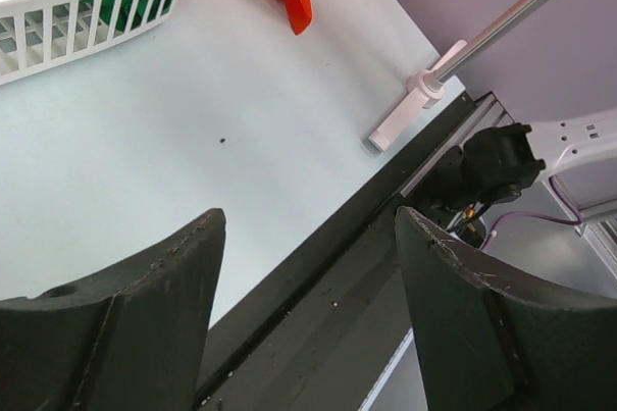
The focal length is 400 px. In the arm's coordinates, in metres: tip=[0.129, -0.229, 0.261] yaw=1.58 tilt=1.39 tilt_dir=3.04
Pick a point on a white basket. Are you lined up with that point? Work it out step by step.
White basket: at (44, 23)
Going straight down, the gripper lands at: (169, 306)
Offset right in the picture ≈ -0.138 m
Offset up in the picture ≈ 0.183 m
Picture right, in the arm's axes = (cos(yaw), sin(yaw)) = (cos(1.58), sin(1.58)) = (-0.009, 1.000)
Picture up, in the arm's axes = (-sin(yaw), cos(yaw)) = (-1.000, -0.009)
Move = offset right * picture right + offset up * picture up = -0.138 * (-0.009, 1.000) + 0.183 * (-1.000, -0.009) = (-0.182, -0.140) m
Target = tip + move = (0.129, -0.229) + (-0.182, -0.140) = (-0.053, -0.369) m
Distance to move = sqrt((-0.182)^2 + (-0.140)^2) = 0.230 m
Lined up (within 0.02 m)? 0.230 >= 0.02, so no
